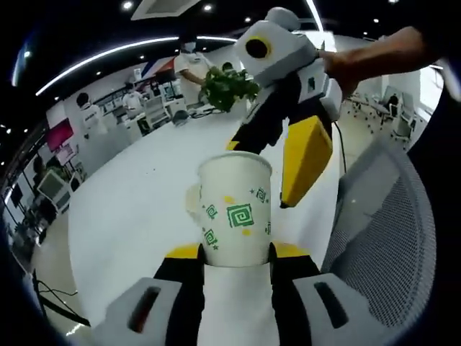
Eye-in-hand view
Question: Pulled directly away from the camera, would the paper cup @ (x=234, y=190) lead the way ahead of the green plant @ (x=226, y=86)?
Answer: no

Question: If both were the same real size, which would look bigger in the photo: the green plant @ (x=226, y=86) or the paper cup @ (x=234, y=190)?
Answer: the paper cup

